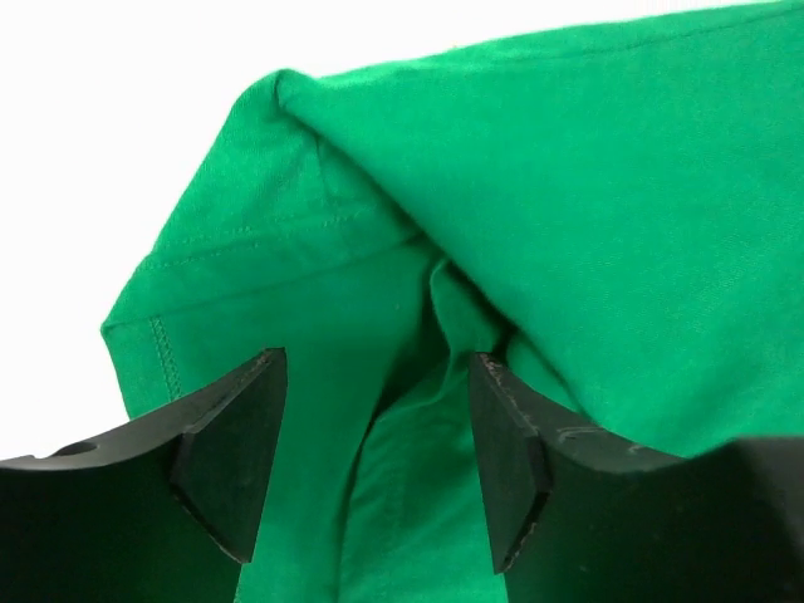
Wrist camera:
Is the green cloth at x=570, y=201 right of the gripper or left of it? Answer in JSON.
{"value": "right"}

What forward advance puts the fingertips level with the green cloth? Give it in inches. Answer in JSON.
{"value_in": 1.6}

